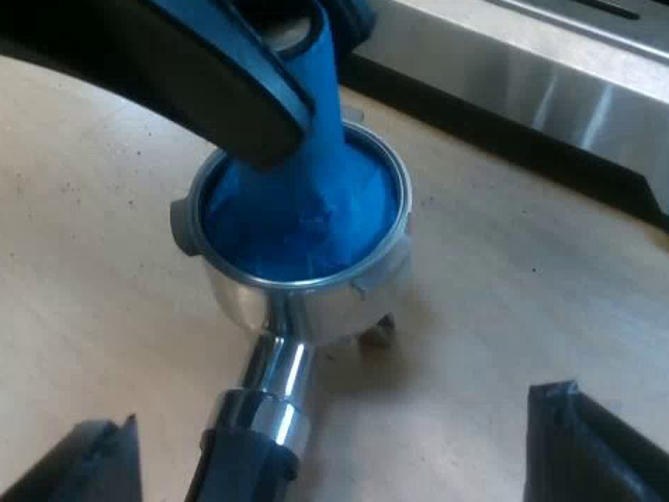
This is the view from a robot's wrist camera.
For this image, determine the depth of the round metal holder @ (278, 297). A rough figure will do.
Maybe 8 inches.
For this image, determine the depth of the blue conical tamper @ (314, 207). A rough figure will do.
Maybe 8 inches.
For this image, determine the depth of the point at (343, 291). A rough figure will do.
Maybe 8 inches.
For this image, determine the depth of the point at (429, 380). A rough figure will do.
Maybe 10 inches.
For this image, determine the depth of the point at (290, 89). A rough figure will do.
Maybe 7 inches.
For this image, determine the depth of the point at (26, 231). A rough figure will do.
Maybe 12 inches.
